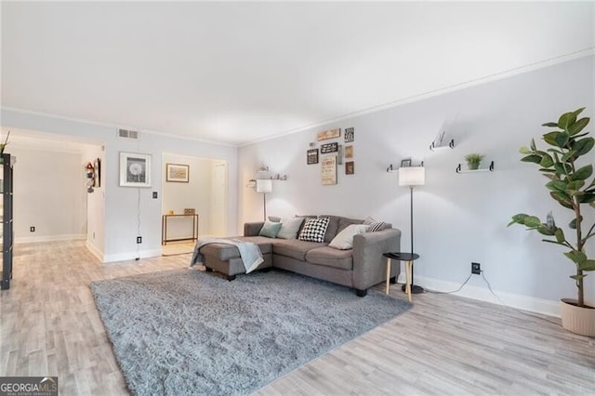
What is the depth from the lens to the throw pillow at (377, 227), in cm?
357.9
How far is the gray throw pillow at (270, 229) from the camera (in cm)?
468.8
